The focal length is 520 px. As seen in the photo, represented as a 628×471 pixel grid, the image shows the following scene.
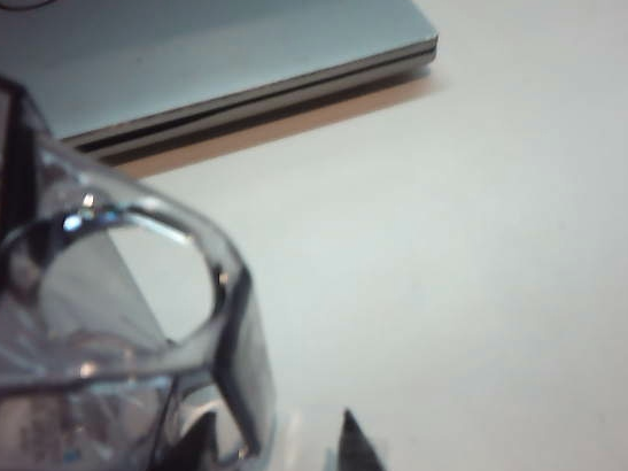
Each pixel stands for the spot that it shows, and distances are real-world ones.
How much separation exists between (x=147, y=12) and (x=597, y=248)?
0.207 metres

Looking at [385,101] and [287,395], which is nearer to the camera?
[287,395]

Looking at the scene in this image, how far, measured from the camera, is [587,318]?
0.159 metres

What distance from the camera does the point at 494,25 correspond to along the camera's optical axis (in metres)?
0.244

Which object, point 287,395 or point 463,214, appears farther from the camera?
point 463,214

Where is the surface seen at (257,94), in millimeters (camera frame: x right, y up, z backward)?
(-22, 55, -202)

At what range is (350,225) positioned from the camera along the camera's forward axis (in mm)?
184

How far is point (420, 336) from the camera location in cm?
16.0

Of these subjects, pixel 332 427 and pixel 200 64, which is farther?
pixel 200 64

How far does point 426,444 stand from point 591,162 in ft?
0.402

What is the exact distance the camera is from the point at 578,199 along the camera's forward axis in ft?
0.603

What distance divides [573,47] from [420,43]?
77mm

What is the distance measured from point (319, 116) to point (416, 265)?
0.080 metres

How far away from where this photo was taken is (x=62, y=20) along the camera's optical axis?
23.3 centimetres

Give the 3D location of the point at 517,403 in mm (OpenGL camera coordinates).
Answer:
(57, -47, -146)

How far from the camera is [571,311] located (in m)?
0.160

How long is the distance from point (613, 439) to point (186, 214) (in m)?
0.149

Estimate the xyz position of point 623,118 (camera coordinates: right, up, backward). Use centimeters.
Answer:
(12.4, 4.7, -20.4)

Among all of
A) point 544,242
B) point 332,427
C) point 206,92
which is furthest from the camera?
point 206,92

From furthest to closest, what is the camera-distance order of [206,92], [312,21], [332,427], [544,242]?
[312,21], [206,92], [544,242], [332,427]

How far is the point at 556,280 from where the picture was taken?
167 millimetres

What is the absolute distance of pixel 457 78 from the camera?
22.4cm

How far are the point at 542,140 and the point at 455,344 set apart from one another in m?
0.094
